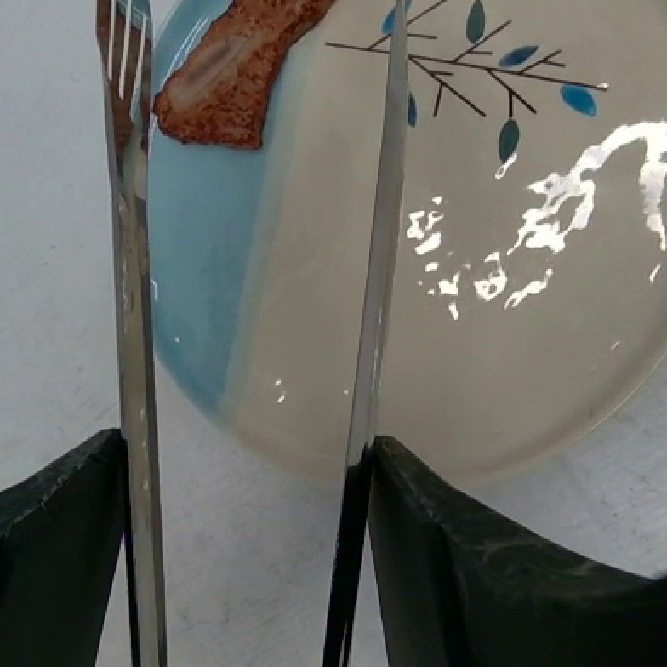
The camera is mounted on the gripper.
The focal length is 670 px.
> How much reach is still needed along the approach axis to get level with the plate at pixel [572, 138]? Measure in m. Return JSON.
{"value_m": 0.105}
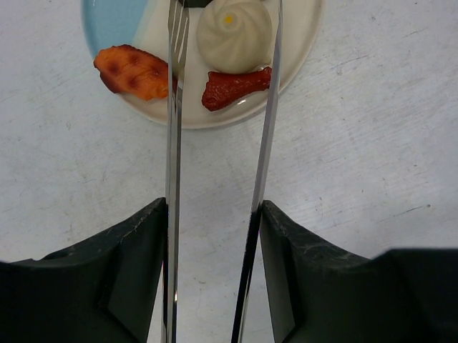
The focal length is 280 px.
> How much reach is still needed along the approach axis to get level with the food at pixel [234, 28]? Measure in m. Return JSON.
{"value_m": 0.124}
